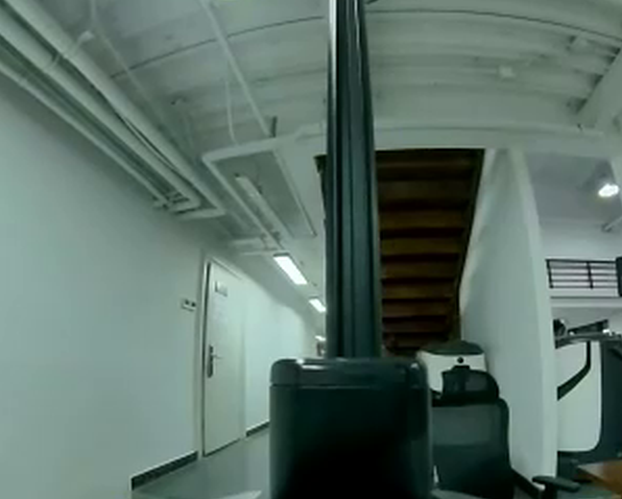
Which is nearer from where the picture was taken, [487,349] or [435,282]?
[487,349]

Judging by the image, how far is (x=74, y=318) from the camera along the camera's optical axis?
1.619 m

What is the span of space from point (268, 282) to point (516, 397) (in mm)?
3205

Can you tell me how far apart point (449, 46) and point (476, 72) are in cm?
25.0

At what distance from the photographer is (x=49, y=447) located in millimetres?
1212

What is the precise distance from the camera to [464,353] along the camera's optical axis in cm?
206.5

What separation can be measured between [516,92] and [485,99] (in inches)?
8.23

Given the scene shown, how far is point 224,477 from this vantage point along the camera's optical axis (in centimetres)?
214.3

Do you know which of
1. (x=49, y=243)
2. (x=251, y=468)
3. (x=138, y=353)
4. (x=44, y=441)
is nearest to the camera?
(x=44, y=441)

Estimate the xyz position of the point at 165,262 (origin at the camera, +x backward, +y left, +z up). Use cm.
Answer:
(-258.7, 122.8, -7.2)

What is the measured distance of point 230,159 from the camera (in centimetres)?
232.5

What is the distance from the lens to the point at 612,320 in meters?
3.640

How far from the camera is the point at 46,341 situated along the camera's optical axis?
1407 millimetres

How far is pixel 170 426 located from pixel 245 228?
203.5cm

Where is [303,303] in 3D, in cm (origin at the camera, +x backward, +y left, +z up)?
(-434.8, 10.6, -74.9)

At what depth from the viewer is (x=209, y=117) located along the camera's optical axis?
2168 millimetres

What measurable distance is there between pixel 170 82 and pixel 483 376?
2.436m

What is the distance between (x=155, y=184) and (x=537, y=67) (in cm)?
265.2

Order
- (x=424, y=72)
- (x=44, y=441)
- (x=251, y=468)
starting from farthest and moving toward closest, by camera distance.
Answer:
(x=251, y=468) → (x=424, y=72) → (x=44, y=441)

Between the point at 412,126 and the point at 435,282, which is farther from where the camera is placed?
the point at 435,282

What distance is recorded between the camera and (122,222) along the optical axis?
2.144m

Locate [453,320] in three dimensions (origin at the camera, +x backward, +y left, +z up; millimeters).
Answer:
(-2913, -1436, -671)

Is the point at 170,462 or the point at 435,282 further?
the point at 435,282
